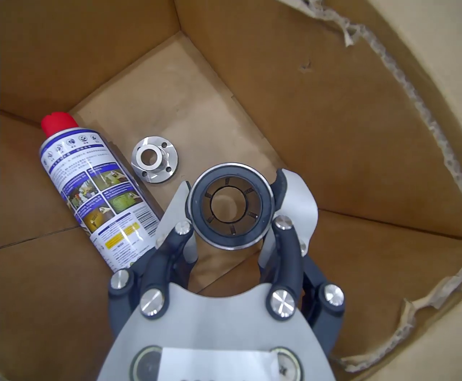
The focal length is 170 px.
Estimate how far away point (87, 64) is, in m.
0.176
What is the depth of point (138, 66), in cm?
21.1
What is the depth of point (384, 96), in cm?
6.9
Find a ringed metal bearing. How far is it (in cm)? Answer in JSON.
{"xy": [197, 211], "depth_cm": 10.0}
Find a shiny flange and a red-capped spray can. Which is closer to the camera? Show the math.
Shiny flange: pixel (155, 160), depth ≈ 21.0 cm
Red-capped spray can: pixel (96, 191), depth ≈ 14.8 cm
Comparison: 14.8 < 21.0
Closer to the camera: red-capped spray can
